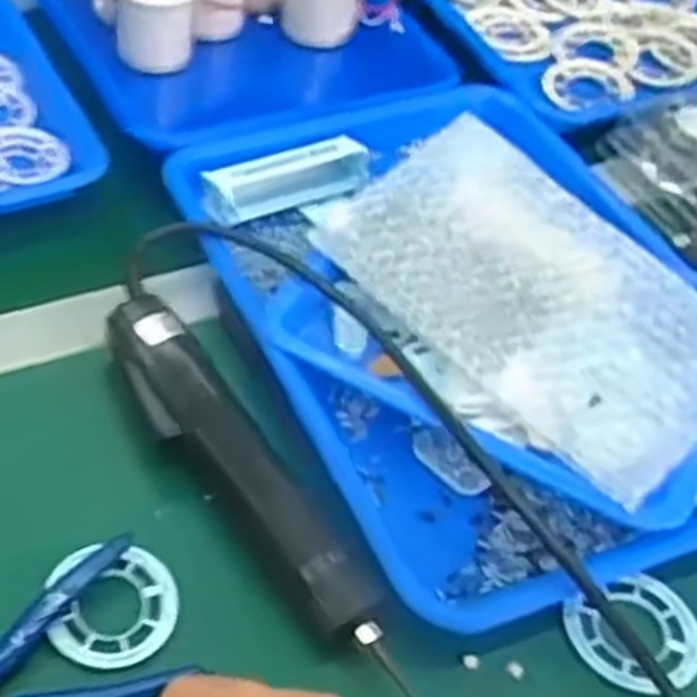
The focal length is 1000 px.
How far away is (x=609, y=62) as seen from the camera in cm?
78.8

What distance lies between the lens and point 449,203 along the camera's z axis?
0.562 metres

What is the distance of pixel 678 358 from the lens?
52.5 cm

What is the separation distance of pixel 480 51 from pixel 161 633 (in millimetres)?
501

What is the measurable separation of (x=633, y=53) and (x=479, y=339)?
37.5cm

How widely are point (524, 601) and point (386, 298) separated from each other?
0.165 meters

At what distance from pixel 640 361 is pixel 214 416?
210 millimetres

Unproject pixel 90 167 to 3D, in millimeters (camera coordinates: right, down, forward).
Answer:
(-162, -113, 606)

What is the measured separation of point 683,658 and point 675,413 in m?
0.109

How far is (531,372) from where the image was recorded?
20.38 inches

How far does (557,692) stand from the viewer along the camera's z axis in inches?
17.92

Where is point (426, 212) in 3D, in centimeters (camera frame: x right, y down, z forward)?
(3.9, -7.4, 56.0)

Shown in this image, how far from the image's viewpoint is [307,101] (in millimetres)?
808

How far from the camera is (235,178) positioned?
0.604m

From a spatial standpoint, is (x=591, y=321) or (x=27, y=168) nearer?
(x=591, y=321)

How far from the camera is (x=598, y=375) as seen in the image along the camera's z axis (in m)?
0.519

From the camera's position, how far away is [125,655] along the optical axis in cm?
42.4

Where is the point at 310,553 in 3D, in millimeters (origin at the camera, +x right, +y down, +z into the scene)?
(-19, 91, 450)

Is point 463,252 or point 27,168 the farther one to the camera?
point 27,168

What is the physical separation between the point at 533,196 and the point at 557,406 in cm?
12.7
